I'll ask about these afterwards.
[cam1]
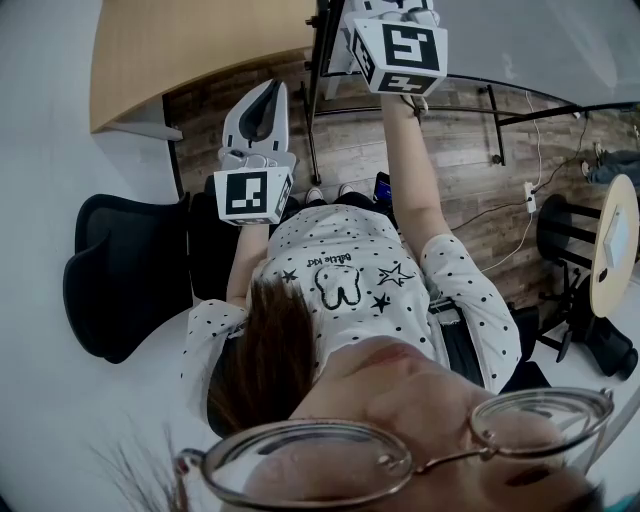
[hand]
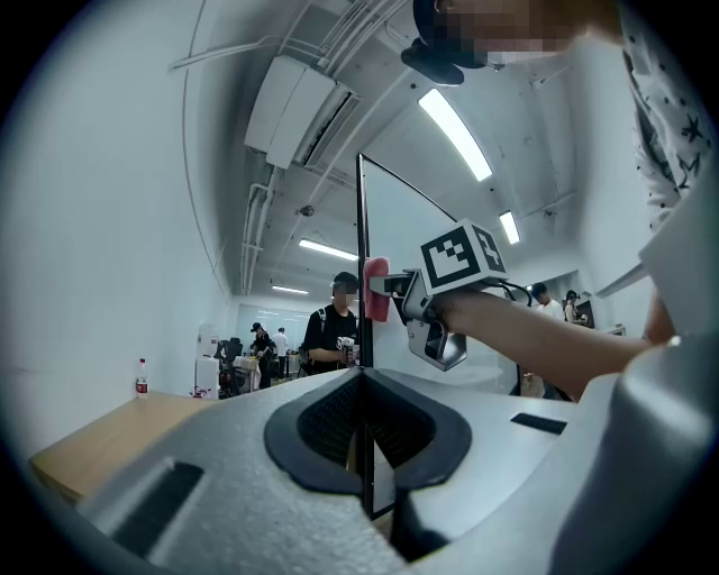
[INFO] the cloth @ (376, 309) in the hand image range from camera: 28 cm
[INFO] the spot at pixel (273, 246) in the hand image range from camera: 425 cm
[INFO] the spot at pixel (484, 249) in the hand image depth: 14 cm
